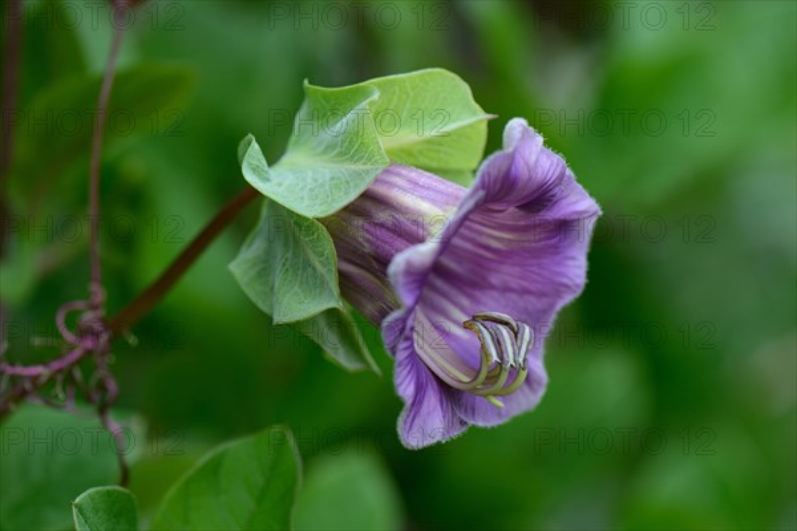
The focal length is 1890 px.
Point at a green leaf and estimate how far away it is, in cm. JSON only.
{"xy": [77, 114], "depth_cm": 33.8}
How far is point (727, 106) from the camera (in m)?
0.444
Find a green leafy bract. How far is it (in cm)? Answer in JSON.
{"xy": [336, 181], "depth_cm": 27.7}
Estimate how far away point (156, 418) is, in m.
0.386
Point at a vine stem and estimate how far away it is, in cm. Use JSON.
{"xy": [97, 159], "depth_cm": 32.5}
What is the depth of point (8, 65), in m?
0.345
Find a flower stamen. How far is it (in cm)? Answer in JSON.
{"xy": [490, 360], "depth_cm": 27.5}
